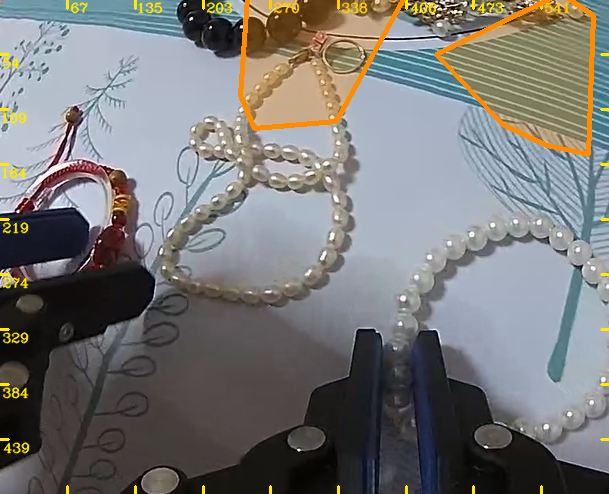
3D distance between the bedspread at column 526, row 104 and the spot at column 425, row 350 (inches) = 4.2
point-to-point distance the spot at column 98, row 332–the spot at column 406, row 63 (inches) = 5.8
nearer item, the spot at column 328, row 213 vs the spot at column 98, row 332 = spot at column 98, row 332
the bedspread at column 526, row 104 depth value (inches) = 6.2
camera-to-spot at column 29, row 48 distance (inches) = 10.0
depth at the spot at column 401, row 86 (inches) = 6.7
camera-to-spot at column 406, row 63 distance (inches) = 6.9
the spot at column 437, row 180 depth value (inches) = 6.0
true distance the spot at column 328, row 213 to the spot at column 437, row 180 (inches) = 1.5
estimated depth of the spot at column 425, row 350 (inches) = 4.3
